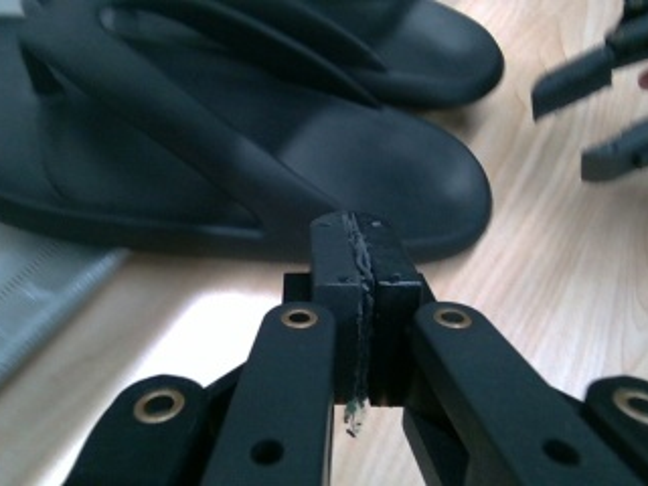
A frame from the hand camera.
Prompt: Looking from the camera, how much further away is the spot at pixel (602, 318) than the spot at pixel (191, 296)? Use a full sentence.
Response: Behind the spot at pixel (191, 296), at a greater camera distance, sits the spot at pixel (602, 318), by 46 millimeters.

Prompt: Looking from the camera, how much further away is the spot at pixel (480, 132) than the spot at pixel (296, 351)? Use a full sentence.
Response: Behind the spot at pixel (296, 351), at a greater camera distance, sits the spot at pixel (480, 132), by 233 millimeters.

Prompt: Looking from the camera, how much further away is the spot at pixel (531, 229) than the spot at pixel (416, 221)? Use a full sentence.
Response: Behind the spot at pixel (416, 221), at a greater camera distance, sits the spot at pixel (531, 229), by 46 millimeters.

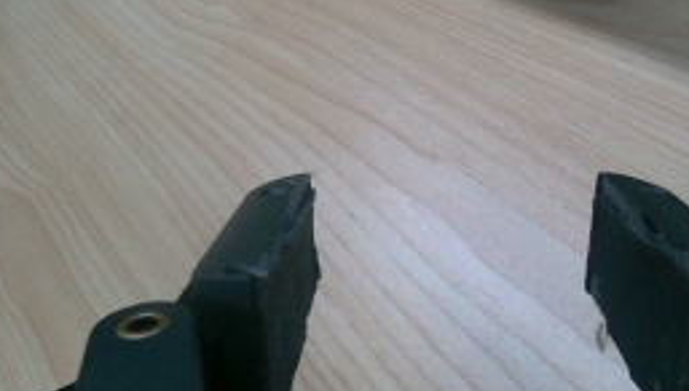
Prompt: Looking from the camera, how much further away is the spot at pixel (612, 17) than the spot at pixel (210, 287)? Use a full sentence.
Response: Behind the spot at pixel (210, 287), at a greater camera distance, sits the spot at pixel (612, 17), by 133 millimeters.

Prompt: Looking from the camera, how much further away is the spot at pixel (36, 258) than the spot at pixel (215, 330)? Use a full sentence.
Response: Behind the spot at pixel (215, 330), at a greater camera distance, sits the spot at pixel (36, 258), by 162 millimeters.

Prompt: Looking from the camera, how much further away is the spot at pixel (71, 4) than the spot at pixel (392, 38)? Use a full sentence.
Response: Behind the spot at pixel (392, 38), at a greater camera distance, sits the spot at pixel (71, 4), by 103 millimeters.

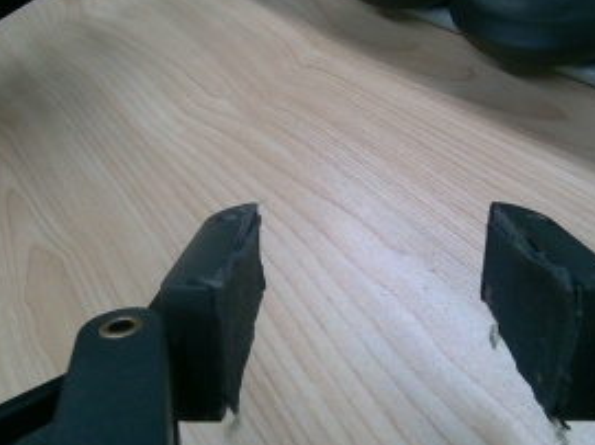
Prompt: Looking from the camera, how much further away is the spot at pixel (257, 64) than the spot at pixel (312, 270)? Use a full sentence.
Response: Behind the spot at pixel (312, 270), at a greater camera distance, sits the spot at pixel (257, 64), by 96 millimeters.

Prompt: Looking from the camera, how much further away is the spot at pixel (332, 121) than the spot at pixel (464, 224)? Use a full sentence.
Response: Behind the spot at pixel (464, 224), at a greater camera distance, sits the spot at pixel (332, 121), by 58 millimeters.

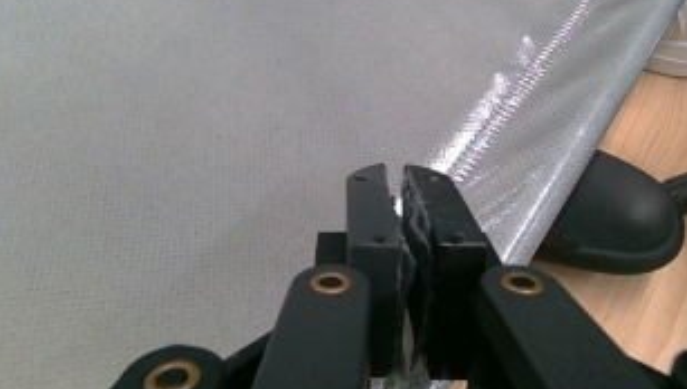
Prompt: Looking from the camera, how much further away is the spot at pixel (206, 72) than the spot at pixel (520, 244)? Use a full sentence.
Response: Behind the spot at pixel (520, 244), at a greater camera distance, sits the spot at pixel (206, 72), by 49 millimeters.

